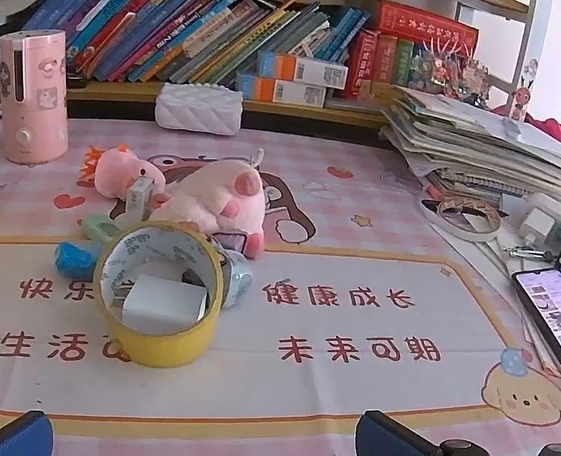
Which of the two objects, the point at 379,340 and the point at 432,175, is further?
the point at 432,175

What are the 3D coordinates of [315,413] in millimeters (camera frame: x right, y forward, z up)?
(25, 284, -117)

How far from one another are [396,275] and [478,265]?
0.126 m

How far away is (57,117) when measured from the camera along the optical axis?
521 mm

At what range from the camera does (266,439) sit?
259 millimetres

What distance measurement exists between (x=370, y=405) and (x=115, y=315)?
18.1 cm

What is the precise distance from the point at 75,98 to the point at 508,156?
2.166ft

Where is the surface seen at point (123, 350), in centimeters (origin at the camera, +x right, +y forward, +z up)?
(-10.1, 28.5, -7.8)

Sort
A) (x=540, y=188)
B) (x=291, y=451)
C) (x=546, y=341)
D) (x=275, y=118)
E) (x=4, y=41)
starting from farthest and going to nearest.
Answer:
1. (x=275, y=118)
2. (x=540, y=188)
3. (x=4, y=41)
4. (x=546, y=341)
5. (x=291, y=451)

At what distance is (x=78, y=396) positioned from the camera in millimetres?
254

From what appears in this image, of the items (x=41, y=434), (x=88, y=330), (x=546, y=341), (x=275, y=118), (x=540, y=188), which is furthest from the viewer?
(x=275, y=118)

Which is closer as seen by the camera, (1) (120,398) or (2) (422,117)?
(1) (120,398)

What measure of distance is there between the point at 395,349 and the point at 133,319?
199mm

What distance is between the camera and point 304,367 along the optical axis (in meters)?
0.318

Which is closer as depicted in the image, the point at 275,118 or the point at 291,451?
the point at 291,451

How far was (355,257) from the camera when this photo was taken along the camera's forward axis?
459 mm

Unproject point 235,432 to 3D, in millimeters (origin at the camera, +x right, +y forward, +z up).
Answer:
(-25, 259, -120)

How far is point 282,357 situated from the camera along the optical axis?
0.322m

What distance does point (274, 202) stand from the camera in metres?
0.530

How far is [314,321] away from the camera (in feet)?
1.189

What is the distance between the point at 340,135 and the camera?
2.620ft

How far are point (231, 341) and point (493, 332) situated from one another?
0.247 meters

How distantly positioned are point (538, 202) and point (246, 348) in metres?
0.477
